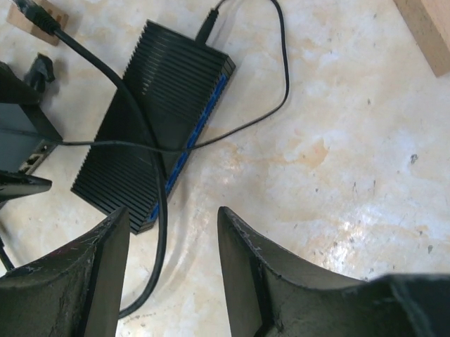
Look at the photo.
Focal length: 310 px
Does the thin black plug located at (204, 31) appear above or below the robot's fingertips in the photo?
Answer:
above
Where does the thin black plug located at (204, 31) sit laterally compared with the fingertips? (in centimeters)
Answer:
2.0 cm right
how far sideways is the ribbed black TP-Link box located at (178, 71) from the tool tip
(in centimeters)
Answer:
0.2 cm right
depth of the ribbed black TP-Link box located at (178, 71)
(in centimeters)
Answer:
20.6 cm
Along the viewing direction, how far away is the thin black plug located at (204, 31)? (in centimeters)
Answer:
20.9 cm
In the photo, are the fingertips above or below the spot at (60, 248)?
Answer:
above
